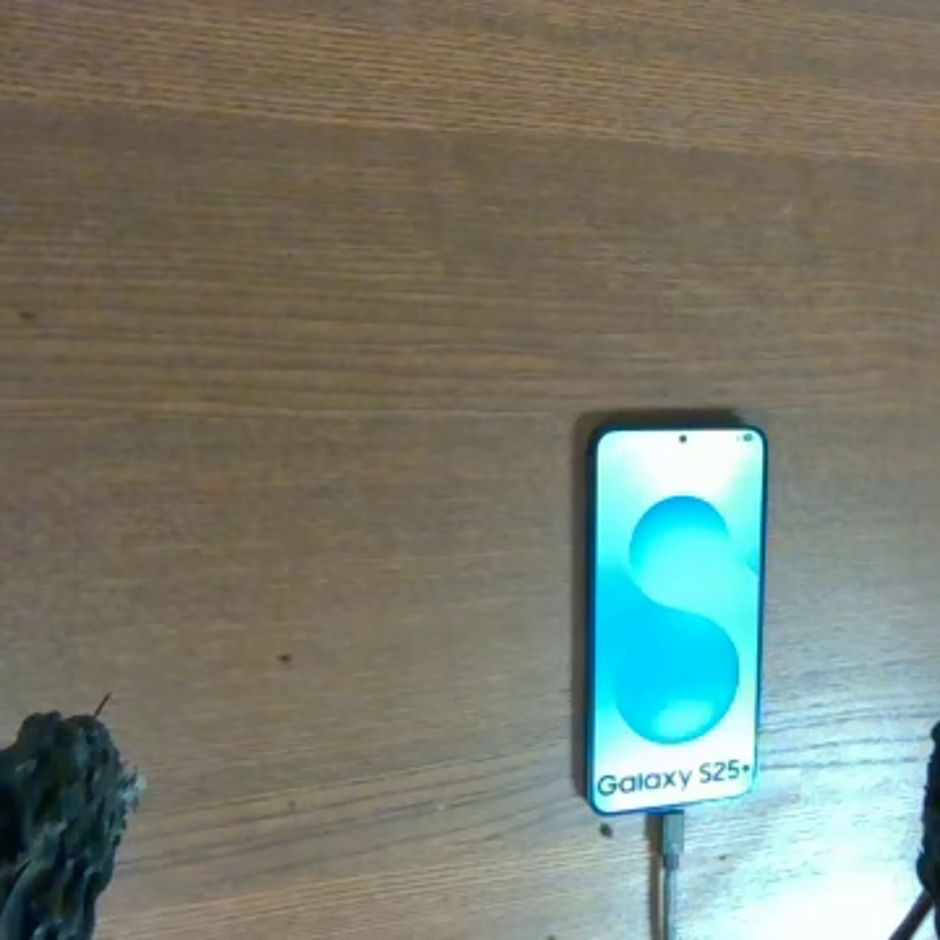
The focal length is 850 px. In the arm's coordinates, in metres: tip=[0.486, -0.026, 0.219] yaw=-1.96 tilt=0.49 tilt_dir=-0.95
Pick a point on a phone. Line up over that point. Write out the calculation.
Phone: at (680, 479)
Spot straight below the gripper: (368, 531)
Gap right in the image ≈ 0.121 m
Gap up in the image ≈ 0.019 m
Image right, in the arm's axes = (cos(yaw), sin(yaw)) = (cos(-1.96), sin(-1.96)) = (-0.379, -0.925)
Image up, in the arm's axes = (-sin(yaw), cos(yaw)) = (0.925, -0.379)
Move = gap right * image right + gap up * image up = 0.121 * (-0.379, -0.925) + 0.019 * (0.925, -0.379) = (-0.028, -0.119) m
Target = tip + move = (0.486, -0.026) + (-0.028, -0.119) = (0.458, -0.145) m
Length of the move = sqrt((-0.028)^2 + (-0.119)^2) = 0.122 m
Lined up before the move (within 0.02 m)? 0.122 >= 0.02, so no
